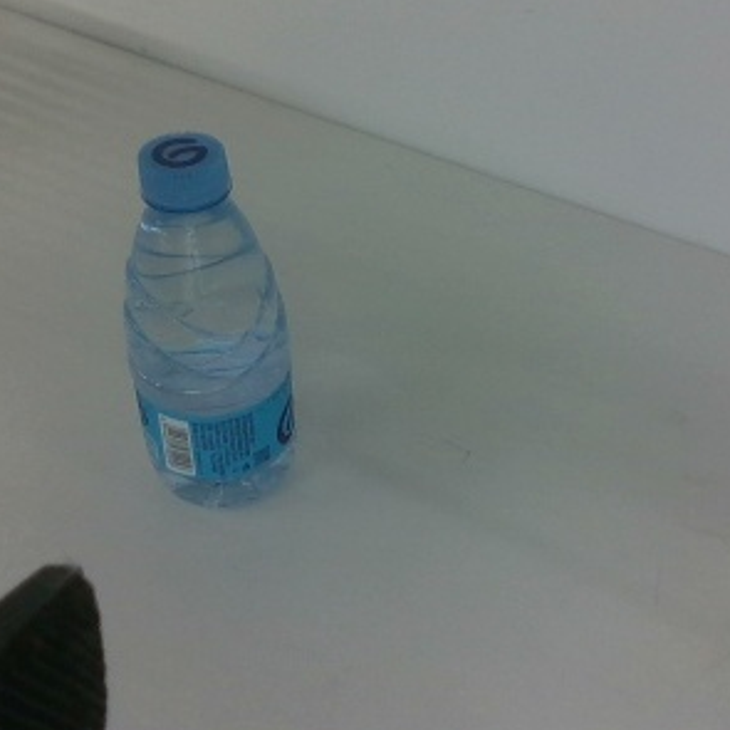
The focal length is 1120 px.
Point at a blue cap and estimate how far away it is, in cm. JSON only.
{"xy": [186, 181], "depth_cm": 39.0}
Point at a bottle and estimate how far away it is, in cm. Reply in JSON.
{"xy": [201, 308], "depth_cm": 41.7}
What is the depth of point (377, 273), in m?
0.611
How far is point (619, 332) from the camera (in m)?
0.574
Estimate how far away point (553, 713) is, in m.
0.419
